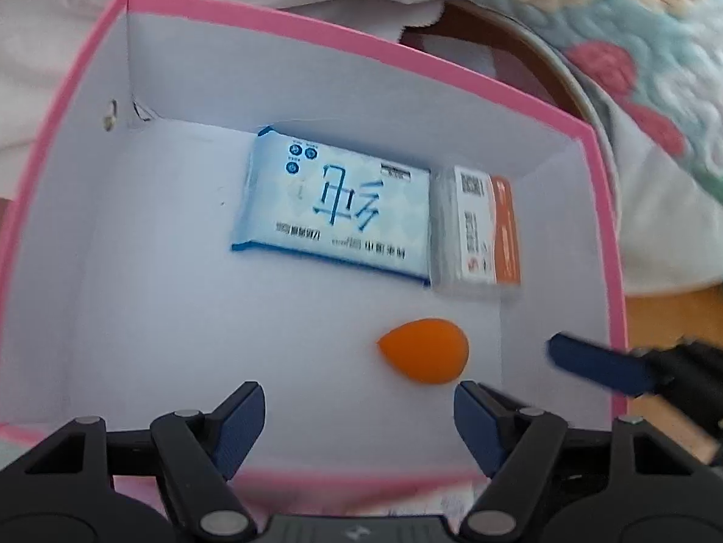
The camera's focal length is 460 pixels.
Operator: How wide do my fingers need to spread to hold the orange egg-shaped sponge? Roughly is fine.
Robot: 3 centimeters
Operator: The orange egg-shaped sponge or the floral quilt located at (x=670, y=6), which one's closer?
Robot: the floral quilt
